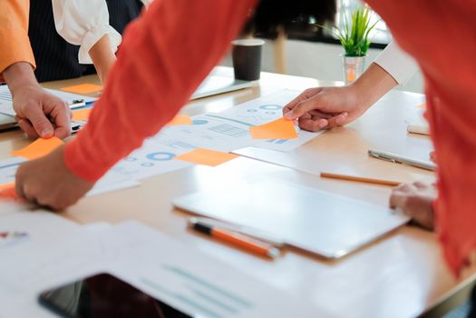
The real-world width of the silver pen at (402,159) is close to 0.01 meters.
From the viewpoint of this photo, the orange sticky note at (207,157) is 1.48 meters away.
Comparing the orange pen at (236,239) with the white document at (238,126), the object at greater depth is the white document.
The silver pen at (402,159) appears at a camera distance of 1.45 meters.
A string stretched from the orange pen at (236,239) to the orange sticky note at (207,157) would measure 0.32 meters.
